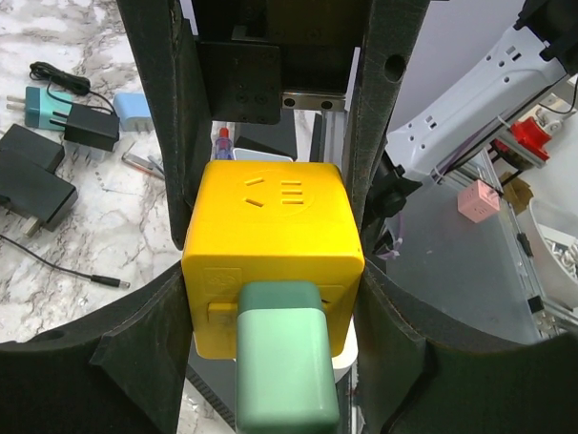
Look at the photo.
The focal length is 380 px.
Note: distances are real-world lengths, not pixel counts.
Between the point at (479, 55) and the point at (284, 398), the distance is 0.76 meters.
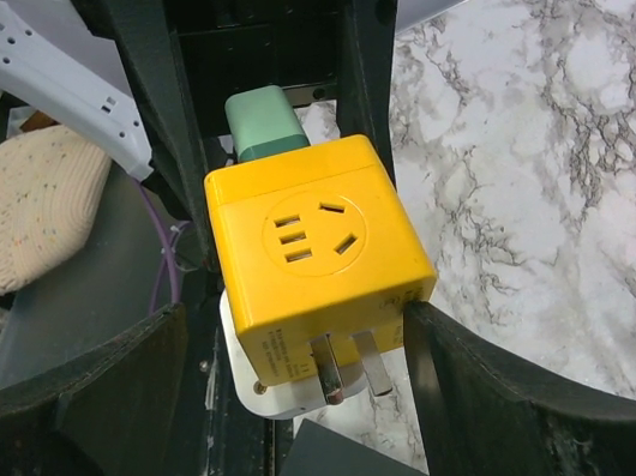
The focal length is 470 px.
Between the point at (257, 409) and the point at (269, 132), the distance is 0.11 meters.
